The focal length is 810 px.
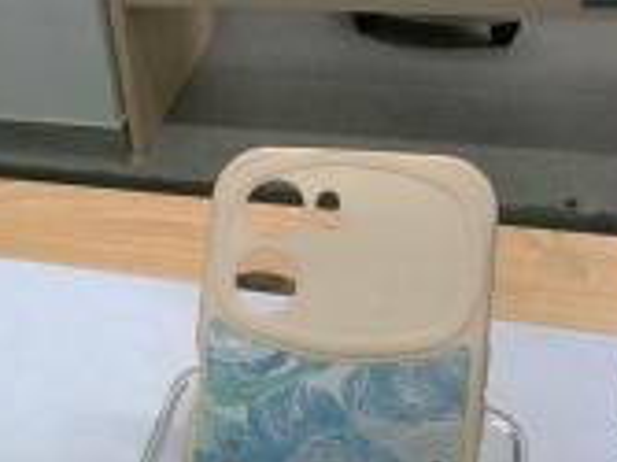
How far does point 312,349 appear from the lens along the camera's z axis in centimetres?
22.6

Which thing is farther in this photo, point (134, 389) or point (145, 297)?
point (145, 297)

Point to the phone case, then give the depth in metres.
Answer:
(338,415), 0.223 metres

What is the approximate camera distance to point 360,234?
230mm

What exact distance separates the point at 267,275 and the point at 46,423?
0.439ft

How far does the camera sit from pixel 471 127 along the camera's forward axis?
1.734 m

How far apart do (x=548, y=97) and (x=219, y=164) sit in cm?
74.0

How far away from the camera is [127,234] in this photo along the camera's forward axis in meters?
0.442

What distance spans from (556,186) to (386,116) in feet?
1.287

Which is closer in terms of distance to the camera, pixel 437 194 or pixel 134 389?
pixel 437 194

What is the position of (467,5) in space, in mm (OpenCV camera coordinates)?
(256, -372, 1366)

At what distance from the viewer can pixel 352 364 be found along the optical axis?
0.736ft

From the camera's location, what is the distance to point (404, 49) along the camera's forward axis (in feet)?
6.637

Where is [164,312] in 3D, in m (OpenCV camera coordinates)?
(-0.067, 0.038, 0.367)

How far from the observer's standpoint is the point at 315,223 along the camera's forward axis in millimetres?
241

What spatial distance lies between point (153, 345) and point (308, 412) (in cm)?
14.4

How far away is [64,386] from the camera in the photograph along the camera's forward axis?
1.082 ft

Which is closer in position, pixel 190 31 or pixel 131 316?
pixel 131 316
